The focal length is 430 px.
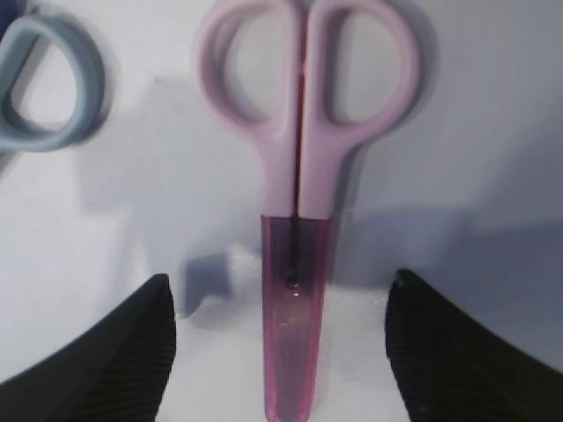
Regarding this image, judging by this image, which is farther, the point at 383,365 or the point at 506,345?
the point at 383,365

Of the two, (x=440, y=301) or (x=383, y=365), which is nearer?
(x=440, y=301)

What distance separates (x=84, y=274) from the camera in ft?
0.42

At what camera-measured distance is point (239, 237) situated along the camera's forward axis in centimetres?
11.9

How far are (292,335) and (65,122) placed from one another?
85mm

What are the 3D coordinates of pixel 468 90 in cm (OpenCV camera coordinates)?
(4.4, -2.4, 10.3)

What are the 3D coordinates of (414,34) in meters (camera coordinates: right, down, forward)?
(0.030, -0.037, 0.100)

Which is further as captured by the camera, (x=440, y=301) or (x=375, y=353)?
(x=375, y=353)

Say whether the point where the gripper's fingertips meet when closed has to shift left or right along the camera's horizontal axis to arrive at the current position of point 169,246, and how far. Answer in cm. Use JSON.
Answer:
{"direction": "left", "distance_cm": 3.1}

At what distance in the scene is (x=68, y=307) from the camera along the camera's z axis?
0.13 m

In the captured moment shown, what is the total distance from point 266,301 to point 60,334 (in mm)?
67

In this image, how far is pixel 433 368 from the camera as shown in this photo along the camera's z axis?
90 millimetres

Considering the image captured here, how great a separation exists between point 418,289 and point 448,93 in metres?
0.05

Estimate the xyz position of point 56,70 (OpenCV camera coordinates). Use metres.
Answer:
(-0.058, -0.032, 0.111)

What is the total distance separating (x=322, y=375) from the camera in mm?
129

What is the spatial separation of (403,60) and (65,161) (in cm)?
9.2

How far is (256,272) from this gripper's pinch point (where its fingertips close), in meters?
0.007

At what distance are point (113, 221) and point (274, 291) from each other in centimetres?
4.9

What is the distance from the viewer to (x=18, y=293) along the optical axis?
13.2 centimetres

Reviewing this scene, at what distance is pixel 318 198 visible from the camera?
11.1cm

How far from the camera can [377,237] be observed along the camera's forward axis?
115 millimetres

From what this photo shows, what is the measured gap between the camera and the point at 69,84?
0.11 metres

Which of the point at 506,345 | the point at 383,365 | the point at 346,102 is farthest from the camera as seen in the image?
the point at 383,365

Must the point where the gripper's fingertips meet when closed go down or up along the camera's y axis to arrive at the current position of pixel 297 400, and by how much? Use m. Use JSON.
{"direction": "down", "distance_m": 0.036}

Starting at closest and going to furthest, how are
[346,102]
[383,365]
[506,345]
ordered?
[506,345], [346,102], [383,365]

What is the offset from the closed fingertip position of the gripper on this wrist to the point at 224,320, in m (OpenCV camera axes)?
(-0.016, 0.012, 0.006)

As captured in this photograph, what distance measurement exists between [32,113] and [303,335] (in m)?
0.10
